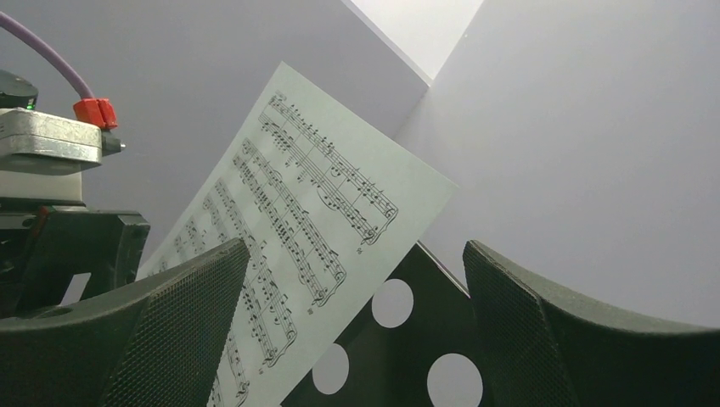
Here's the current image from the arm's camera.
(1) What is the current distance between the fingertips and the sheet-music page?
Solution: 6.4 cm.
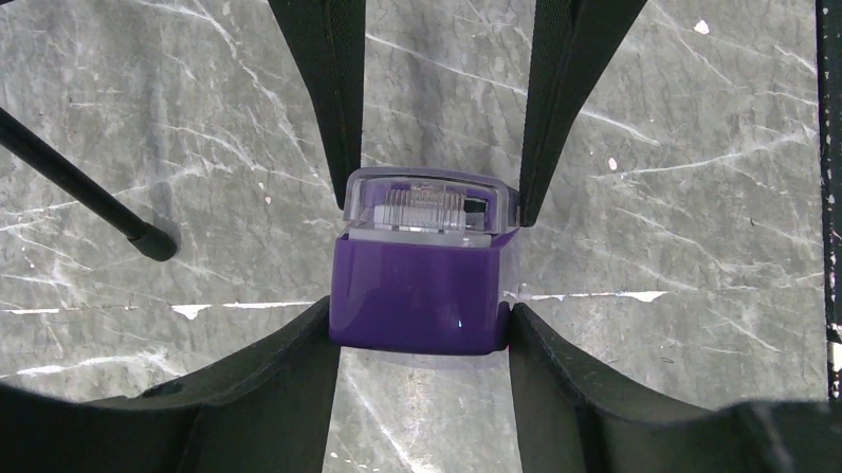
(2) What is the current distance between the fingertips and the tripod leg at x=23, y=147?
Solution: 21.8 cm.
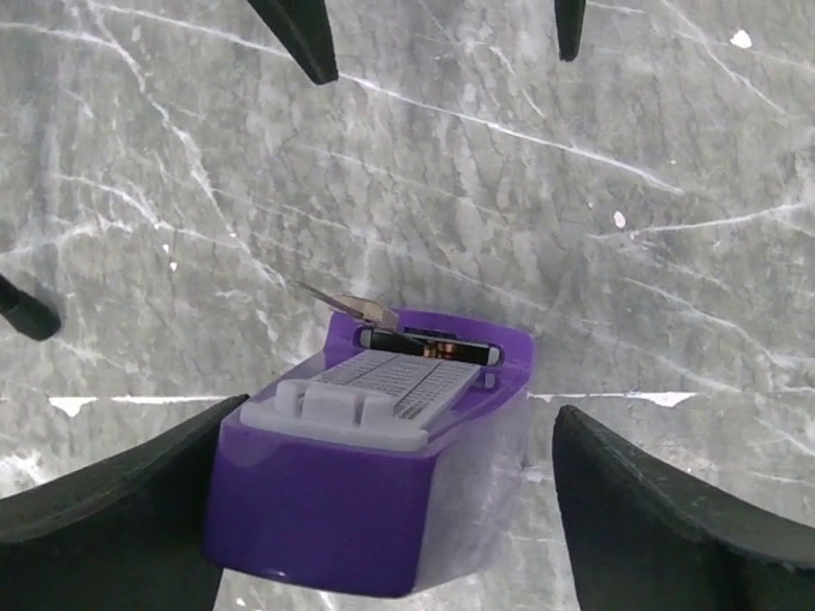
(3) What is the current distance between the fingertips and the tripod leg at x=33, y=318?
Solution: 25.0 cm.
